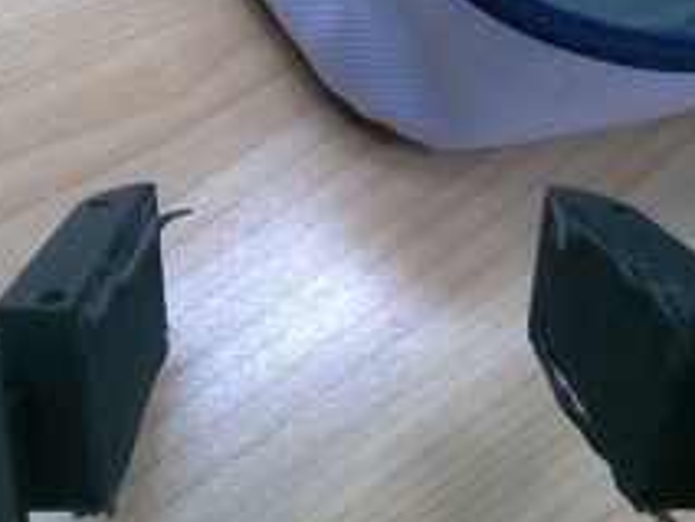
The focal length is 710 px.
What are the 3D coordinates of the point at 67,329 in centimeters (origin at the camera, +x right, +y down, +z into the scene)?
(-2.7, 0.7, 6.7)

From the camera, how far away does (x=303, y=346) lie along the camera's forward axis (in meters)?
0.124

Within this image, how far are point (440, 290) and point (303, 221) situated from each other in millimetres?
29

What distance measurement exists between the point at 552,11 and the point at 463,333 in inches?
2.22

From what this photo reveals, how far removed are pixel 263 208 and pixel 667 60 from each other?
0.242ft

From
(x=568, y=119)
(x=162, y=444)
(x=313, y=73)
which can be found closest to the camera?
(x=162, y=444)

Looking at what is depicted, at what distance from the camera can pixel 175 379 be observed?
0.384 feet

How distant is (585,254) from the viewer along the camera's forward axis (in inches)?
3.37

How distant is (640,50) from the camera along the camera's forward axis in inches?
4.52

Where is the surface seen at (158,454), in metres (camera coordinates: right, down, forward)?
(-0.030, 0.030, 0.111)

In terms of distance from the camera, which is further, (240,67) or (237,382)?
(240,67)

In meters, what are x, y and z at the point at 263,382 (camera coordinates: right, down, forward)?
(-0.014, 0.020, 0.120)

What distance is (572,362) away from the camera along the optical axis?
0.090m

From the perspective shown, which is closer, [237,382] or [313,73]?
[237,382]

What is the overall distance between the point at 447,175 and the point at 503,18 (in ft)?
0.135

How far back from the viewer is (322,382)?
0.122 meters

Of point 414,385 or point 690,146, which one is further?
point 690,146

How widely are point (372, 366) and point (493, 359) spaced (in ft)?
0.074

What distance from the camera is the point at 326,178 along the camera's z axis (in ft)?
0.465

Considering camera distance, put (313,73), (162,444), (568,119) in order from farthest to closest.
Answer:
(313,73) > (568,119) > (162,444)

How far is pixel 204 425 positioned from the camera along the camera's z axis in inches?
4.50

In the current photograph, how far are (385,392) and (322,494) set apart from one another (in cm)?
2.0

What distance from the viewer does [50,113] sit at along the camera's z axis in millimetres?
137
